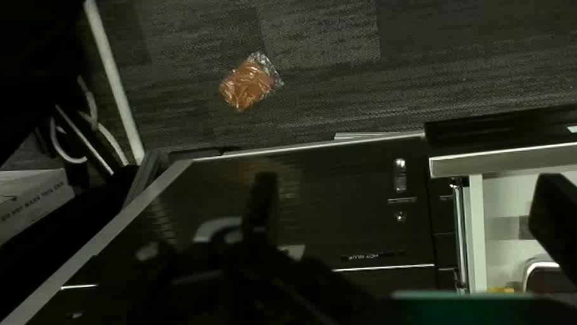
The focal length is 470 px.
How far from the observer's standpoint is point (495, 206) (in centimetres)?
42.1

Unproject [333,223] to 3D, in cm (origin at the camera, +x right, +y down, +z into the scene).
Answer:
(8.1, 10.9, 83.0)

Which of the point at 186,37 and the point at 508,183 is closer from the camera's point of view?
the point at 508,183

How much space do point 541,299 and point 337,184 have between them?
898mm

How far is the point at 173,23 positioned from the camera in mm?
1333

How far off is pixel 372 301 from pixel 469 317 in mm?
20

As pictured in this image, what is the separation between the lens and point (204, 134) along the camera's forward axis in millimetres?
1426

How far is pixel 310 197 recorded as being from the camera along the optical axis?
954mm

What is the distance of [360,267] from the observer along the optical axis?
2.265 feet

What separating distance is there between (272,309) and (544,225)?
10.1 centimetres

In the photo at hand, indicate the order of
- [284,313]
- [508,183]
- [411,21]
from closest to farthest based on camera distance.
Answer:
[284,313] → [508,183] → [411,21]

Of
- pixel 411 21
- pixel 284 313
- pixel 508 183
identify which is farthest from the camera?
pixel 411 21

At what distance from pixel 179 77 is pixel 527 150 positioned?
3.819 ft

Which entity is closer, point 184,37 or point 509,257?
point 509,257

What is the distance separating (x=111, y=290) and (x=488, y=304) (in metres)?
0.075

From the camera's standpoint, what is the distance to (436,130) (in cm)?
41.4

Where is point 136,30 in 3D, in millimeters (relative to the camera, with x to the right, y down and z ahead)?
(-427, -373, 1364)

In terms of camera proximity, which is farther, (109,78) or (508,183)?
(109,78)

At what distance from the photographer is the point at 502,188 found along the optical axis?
0.413 meters

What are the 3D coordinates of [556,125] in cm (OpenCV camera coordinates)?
(22.8, -3.2, 38.3)

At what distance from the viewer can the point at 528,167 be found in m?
0.368

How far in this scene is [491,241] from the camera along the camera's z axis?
1.430 feet
